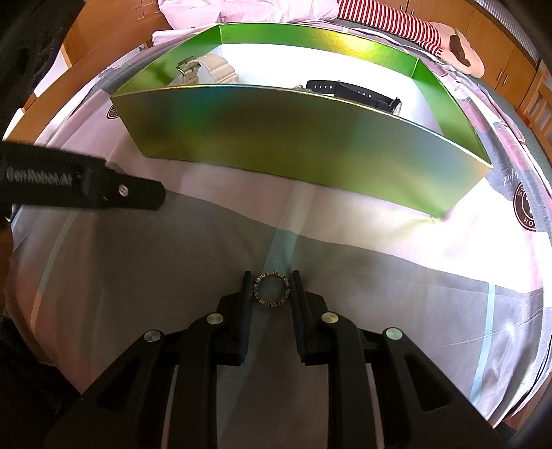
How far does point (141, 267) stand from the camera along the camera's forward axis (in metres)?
0.12

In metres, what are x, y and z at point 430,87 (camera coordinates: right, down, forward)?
(0.175, -0.152, 0.148)

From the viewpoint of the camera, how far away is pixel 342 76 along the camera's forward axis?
227 millimetres

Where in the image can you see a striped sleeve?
[386,24]

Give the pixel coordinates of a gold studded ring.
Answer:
[271, 289]

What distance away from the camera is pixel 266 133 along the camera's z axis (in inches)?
4.71

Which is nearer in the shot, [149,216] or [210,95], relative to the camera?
[210,95]

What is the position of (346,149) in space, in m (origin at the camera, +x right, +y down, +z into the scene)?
(0.044, -0.045, 0.115)

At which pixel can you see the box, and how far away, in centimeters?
(292, 138), 11.9 centimeters

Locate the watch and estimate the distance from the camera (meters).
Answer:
[207, 69], 0.140 meters

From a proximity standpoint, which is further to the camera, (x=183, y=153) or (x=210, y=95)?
(x=183, y=153)

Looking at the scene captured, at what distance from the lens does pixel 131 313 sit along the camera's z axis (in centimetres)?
11.1

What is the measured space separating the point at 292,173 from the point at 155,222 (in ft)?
0.35

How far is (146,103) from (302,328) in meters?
0.16

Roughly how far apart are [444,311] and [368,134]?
137 mm

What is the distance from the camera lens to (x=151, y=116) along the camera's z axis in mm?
119

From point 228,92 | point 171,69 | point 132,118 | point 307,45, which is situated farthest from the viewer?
point 307,45

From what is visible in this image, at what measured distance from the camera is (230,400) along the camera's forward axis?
91 millimetres

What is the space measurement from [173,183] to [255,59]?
22.3 centimetres

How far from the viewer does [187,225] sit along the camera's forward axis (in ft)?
0.46

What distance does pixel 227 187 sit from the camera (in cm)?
15.2
